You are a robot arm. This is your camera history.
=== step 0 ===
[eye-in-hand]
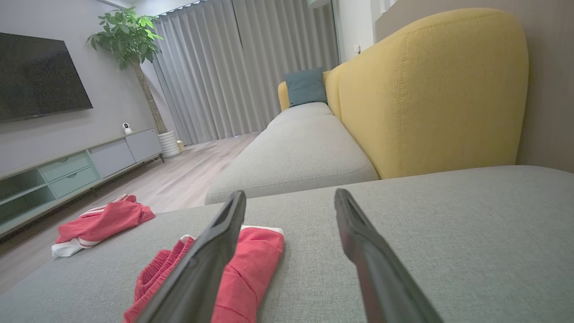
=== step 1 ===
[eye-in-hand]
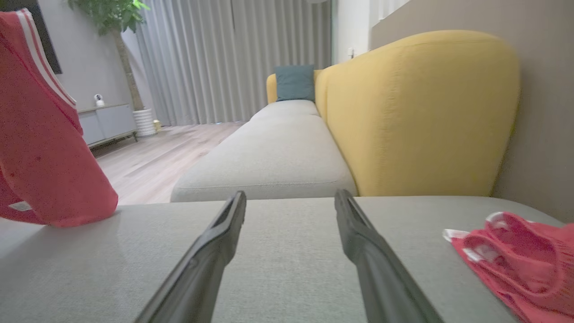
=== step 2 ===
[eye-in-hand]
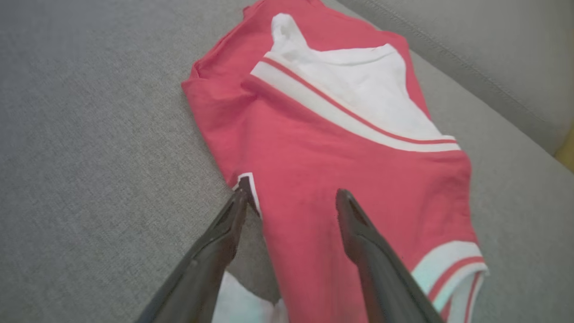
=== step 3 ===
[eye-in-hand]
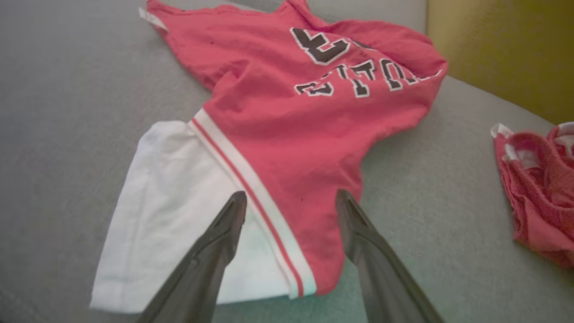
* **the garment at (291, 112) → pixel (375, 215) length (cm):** 10
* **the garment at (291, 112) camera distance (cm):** 18
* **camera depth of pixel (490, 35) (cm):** 36
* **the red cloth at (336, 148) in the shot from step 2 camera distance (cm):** 14
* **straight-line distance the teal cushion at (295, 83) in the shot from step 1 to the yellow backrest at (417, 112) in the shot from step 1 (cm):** 235
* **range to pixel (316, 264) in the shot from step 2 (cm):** 12
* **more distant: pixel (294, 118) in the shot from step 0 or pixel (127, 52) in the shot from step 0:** pixel (127, 52) in the shot from step 0
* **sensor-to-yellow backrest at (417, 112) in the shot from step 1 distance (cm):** 46
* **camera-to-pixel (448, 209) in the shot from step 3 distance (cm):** 18
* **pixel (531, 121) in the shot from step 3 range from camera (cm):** 30
